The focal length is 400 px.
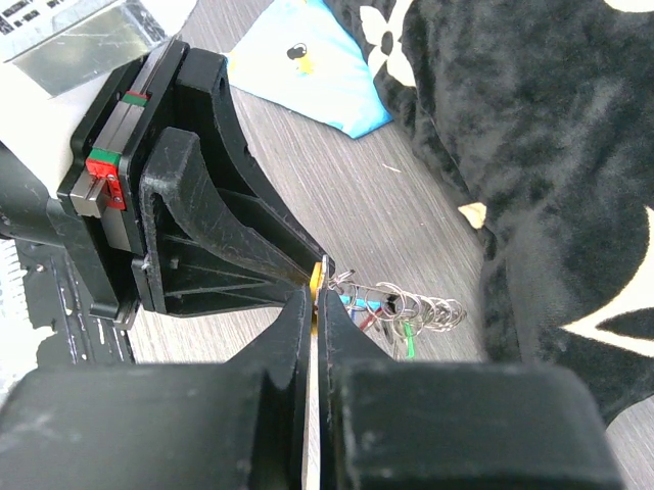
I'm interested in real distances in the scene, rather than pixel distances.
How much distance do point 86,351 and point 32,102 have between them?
460mm

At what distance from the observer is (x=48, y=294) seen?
48.5 centimetres

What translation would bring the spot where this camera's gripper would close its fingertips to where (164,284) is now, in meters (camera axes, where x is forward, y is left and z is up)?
(0.013, 0.062, 0.004)

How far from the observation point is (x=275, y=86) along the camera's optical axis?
552 mm

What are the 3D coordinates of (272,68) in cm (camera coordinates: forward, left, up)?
(56.0, 6.9, 25.4)

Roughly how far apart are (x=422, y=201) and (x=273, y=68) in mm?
281

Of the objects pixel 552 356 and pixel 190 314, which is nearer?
pixel 190 314

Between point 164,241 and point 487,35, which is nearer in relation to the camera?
point 164,241

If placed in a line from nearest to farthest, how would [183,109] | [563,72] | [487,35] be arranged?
1. [183,109]
2. [563,72]
3. [487,35]

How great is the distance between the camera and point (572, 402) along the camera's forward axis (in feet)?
0.106

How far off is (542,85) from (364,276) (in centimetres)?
25.9

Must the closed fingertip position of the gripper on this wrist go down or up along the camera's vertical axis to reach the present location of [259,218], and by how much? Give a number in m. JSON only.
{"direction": "up", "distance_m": 0.031}

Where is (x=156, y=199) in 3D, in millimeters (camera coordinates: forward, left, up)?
(118, 49, 15)

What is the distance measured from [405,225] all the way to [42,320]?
45.2cm

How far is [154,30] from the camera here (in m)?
0.072

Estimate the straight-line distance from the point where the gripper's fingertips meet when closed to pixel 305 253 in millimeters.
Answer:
45

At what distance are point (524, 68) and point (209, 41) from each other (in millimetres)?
448

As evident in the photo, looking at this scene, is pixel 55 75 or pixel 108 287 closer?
pixel 55 75

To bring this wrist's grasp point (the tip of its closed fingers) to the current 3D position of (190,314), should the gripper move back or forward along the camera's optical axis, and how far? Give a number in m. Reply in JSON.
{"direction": "forward", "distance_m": 0.040}

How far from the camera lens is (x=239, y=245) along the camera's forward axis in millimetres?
153

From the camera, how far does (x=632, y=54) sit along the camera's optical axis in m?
0.296

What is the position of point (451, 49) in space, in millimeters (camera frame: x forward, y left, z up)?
(389, -127, 195)

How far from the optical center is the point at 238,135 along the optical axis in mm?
156

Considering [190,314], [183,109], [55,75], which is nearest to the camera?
[55,75]

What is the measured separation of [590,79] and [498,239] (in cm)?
16.3

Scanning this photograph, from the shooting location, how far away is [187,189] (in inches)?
4.62

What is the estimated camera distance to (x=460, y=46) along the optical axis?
1.249 ft
